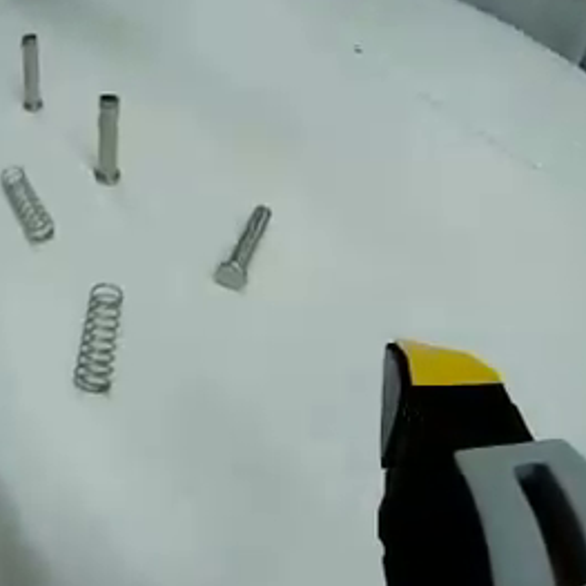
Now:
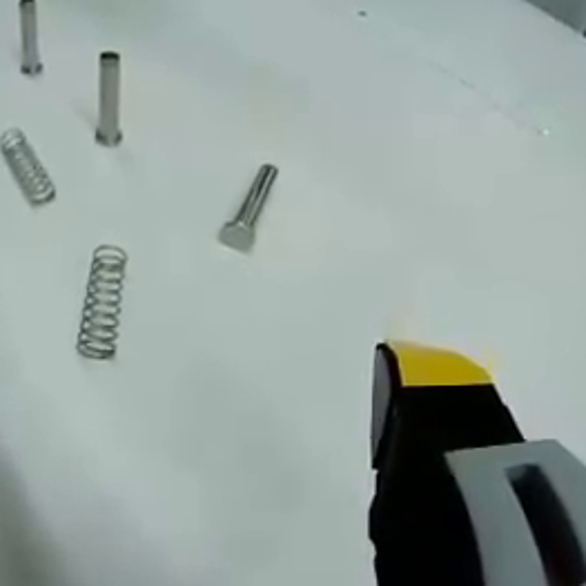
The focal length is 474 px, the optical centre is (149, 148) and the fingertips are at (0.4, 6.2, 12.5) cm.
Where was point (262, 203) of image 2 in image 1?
[255, 244]
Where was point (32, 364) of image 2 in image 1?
[29, 395]
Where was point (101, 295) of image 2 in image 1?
[98, 331]
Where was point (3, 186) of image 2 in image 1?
[3, 221]
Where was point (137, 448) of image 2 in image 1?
[130, 478]
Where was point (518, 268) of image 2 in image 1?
[509, 301]
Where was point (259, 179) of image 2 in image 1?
[253, 220]
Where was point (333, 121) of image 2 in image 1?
[326, 159]
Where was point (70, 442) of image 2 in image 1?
[65, 470]
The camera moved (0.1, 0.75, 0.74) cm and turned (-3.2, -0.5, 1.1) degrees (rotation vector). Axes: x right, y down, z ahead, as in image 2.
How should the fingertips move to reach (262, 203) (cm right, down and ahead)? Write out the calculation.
In image 1: (255, 244)
Lens distortion: too large to triangulate
Depth ~ 25.0 cm
Right of the camera ~ 6.1 cm
Down from the camera ~ 3.0 cm
From the fingertips = (right, down, depth) - fingertips = (6.1, 3.0, 25.0) - (0.4, 6.2, 12.5) = (5.7, -3.2, 12.5) cm
Between the fingers? no
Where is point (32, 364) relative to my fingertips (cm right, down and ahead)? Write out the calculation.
In image 1: (29, 395)
Lens distortion: too large to triangulate
Depth ~ 17.7 cm
Right of the camera ~ -4.8 cm
Down from the camera ~ 8.9 cm
From the fingertips = (right, down, depth) - fingertips = (-4.8, 8.9, 17.7) - (0.4, 6.2, 12.5) = (-5.2, 2.7, 5.2) cm
Between the fingers? no
